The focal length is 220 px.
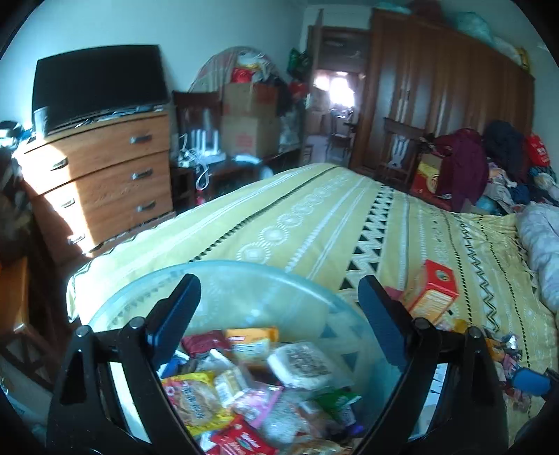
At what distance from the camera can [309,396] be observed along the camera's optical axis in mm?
171

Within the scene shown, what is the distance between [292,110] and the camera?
1973 millimetres

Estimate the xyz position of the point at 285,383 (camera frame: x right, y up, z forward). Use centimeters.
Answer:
(1.0, -17.3, 18.2)

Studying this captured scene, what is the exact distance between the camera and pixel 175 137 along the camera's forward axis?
121.4cm

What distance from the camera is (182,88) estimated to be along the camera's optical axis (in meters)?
1.197

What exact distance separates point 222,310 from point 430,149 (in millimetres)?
1745

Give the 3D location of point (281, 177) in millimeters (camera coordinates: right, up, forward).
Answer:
(25, 194, 917)

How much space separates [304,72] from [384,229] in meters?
2.247

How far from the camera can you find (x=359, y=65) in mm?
2628

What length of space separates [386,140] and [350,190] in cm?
117.7

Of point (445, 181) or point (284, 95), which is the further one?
point (284, 95)

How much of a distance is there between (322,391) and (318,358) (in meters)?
0.046

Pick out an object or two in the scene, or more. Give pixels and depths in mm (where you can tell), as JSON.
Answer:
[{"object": "yellow patterned bedspread", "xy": [314, 224], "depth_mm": 644}, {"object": "clear bluish bowl", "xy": [245, 276]}, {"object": "snack packets", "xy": [258, 401], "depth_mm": 160}]

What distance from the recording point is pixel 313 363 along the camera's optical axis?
213 mm

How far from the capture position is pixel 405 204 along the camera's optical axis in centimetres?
94.3

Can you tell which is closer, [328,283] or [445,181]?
[328,283]

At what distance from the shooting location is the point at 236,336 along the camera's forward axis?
0.279m

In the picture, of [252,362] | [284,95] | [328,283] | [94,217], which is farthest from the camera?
[284,95]
